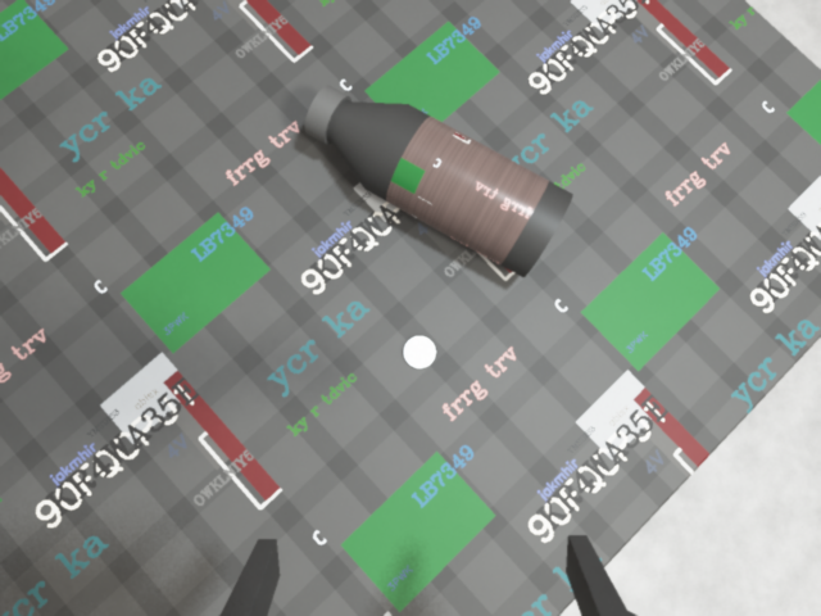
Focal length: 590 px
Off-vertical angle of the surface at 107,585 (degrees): 90
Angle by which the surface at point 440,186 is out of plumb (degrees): 59
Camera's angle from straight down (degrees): 10
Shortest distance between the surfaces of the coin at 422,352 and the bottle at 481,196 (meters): 0.058
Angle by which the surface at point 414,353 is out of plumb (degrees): 90
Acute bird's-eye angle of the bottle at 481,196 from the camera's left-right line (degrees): 30
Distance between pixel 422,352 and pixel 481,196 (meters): 0.096
